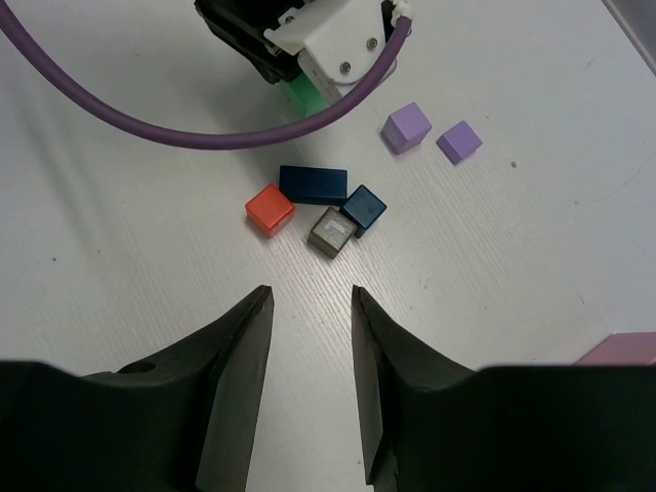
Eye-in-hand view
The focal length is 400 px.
For the lilac cube seen at 406,127, the stationary target, which direction must the red-orange cube seen at 270,209 be moved horizontally in the image?
right
Is the direct distance between the blue brick seen at 303,185 and the gripper's fingertips over 15 cm? Yes or no?
yes
Toward the red-orange cube seen at 270,209, does the lilac cube seen at 406,127 need to move up or down in the image?
down
Is the straight-line separation between the grey cube seen at 331,233 and the gripper's fingertips at most 40 cm? Yes or no?
yes
